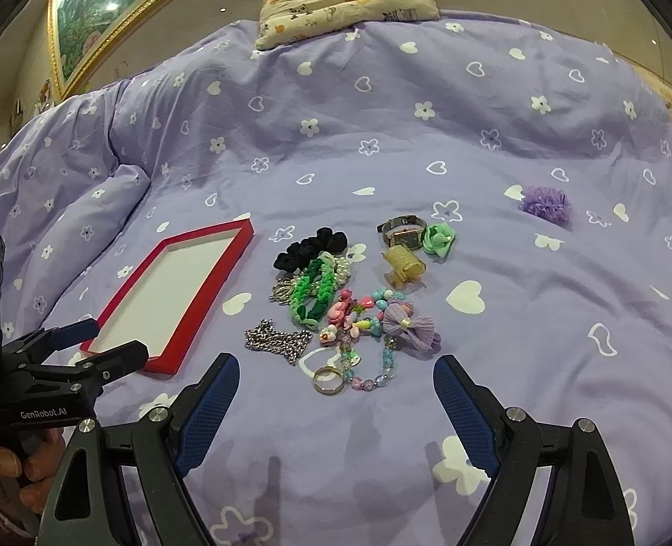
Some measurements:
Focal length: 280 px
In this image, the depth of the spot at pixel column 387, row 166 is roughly 47.9 cm.
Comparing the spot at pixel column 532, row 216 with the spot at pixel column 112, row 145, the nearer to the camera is the spot at pixel column 532, row 216.
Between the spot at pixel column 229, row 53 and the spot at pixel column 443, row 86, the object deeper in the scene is the spot at pixel column 229, row 53.
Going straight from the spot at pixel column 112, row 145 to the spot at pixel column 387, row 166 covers 96.8 cm.
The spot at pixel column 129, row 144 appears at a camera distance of 68.4 cm.
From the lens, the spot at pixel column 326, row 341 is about 23.4 cm away.
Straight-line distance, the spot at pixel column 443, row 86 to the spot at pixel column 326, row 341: 51.9 cm.
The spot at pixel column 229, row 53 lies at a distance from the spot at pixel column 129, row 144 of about 47.7 cm.
